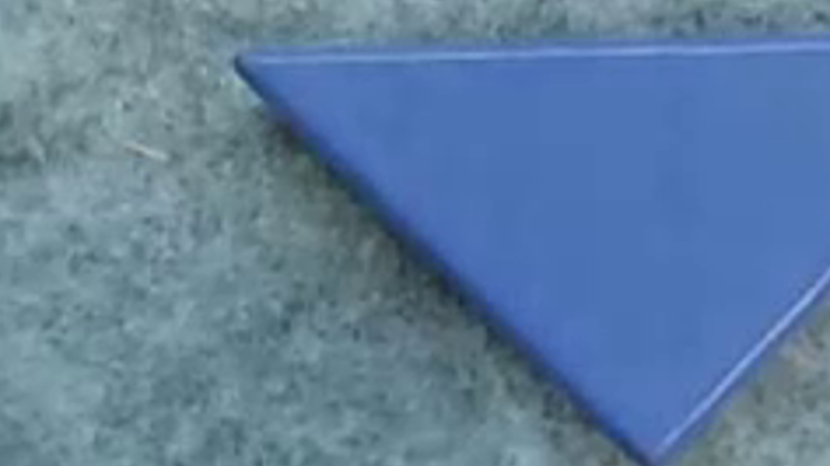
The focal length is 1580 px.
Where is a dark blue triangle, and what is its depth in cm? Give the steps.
Location: (653, 190)
Edge pixels: (645, 41), (654, 464)
Span in the image = √((654 - 645)² + (464 - 41)²) = 423 px
Real span ≈ 3.1 cm
Depth = focal length · real span / span in the image = 1580 · 3.1 / 423 = 11.6 cm
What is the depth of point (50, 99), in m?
0.130
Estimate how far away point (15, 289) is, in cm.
12.9
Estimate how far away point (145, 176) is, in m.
0.129
